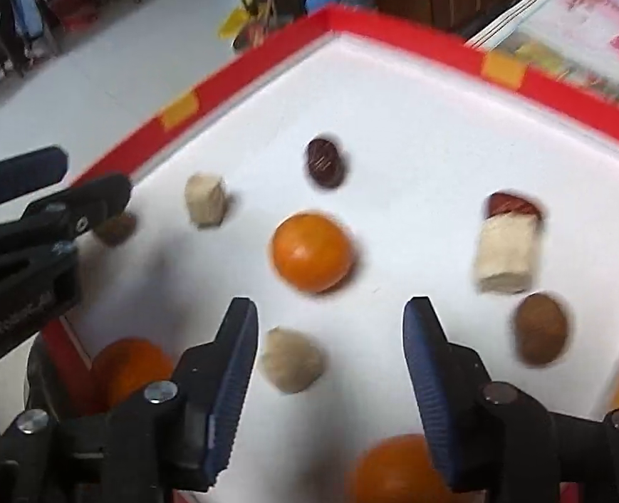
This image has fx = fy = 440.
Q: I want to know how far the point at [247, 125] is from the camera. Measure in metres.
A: 0.252 m
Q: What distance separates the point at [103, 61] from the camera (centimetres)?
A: 235.8 cm
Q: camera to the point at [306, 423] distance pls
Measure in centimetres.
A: 15.2 cm
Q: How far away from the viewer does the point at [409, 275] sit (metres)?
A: 0.178 m
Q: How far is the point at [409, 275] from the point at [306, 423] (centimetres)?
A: 7.3 cm
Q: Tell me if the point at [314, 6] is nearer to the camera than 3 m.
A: yes
